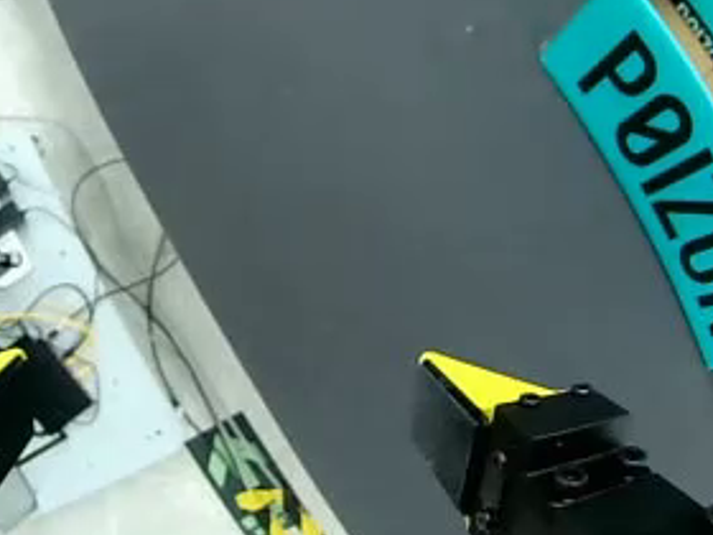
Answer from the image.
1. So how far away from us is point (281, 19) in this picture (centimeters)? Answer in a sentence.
The camera is separated from point (281, 19) by 46 centimeters.
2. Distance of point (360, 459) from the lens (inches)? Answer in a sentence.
The z-distance from the camera to point (360, 459) is 17 inches.
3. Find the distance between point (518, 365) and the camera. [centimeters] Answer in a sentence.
Point (518, 365) appears at a camera distance of 46 centimeters.
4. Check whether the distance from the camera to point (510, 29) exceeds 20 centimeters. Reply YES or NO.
YES
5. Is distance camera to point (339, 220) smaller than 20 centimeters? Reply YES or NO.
NO
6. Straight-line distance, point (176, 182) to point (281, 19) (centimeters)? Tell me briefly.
Straight-line distance, point (176, 182) to point (281, 19): 19 centimeters.
